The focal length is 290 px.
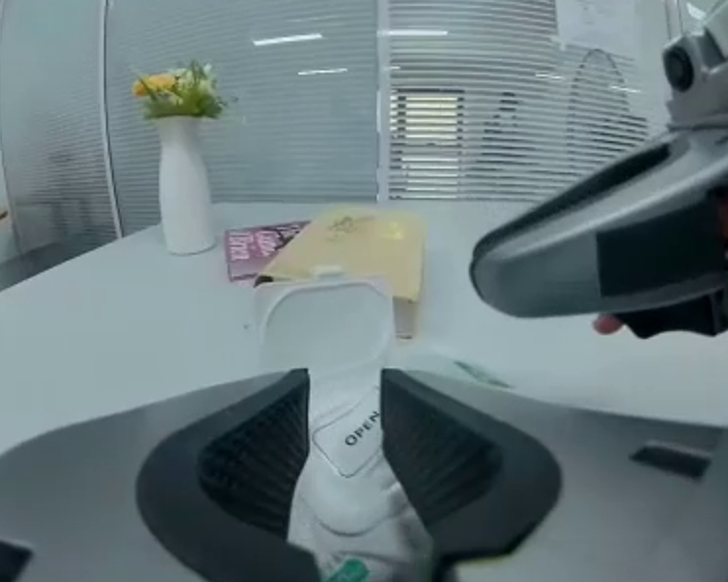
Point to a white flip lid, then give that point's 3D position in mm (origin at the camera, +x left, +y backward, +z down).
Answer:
(326, 320), at (20, -158, 16)

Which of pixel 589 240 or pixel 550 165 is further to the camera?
pixel 550 165

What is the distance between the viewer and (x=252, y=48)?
0.678 metres

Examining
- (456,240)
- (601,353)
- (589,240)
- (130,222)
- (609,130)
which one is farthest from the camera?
(130,222)

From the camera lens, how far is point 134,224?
1.000 meters

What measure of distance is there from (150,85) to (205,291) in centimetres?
33.4

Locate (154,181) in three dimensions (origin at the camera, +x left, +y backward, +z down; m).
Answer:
(0.793, -0.907, -0.384)

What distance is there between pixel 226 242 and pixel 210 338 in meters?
0.216

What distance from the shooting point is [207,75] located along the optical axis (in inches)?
13.64

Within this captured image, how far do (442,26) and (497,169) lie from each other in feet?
1.507

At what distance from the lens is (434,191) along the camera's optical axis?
2.796ft

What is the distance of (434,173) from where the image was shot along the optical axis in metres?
0.828

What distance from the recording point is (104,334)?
0.839 feet

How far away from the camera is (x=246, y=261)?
14.84 inches

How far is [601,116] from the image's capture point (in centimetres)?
69.6

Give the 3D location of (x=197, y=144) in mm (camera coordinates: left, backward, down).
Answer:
(285, -414, -240)

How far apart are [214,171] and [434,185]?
2.399 feet

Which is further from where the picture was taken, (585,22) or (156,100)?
(585,22)
